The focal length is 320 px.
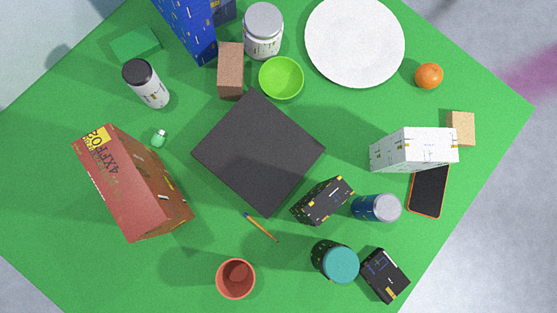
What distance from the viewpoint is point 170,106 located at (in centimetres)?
69.3

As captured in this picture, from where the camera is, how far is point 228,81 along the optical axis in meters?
0.63

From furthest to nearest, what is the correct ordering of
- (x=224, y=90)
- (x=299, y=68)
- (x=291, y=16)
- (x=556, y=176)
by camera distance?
(x=556, y=176) > (x=291, y=16) > (x=299, y=68) > (x=224, y=90)

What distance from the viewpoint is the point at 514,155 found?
1683 mm

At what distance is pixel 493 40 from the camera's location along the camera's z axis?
179.2 centimetres

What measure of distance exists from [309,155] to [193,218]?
0.27 metres

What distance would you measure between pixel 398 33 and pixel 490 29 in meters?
1.45

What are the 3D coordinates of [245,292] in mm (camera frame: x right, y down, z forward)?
(-58, 243, 571)

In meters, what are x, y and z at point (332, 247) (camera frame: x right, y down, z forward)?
(0.097, 0.162, 0.567)

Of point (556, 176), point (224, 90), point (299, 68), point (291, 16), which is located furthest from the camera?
point (556, 176)

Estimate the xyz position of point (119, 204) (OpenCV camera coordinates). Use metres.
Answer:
(-0.215, 0.064, 0.430)

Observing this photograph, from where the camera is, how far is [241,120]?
659mm

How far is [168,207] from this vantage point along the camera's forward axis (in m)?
0.47

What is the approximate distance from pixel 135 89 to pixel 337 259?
47.4 centimetres

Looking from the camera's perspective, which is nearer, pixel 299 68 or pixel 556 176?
pixel 299 68

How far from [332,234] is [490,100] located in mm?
504

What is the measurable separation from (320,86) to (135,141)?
0.41 m

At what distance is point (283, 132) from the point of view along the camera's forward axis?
0.66 meters

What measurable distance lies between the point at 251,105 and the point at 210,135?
106 millimetres

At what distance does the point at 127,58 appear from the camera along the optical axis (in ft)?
2.23

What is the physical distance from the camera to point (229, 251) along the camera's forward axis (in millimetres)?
653

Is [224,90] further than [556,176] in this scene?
No
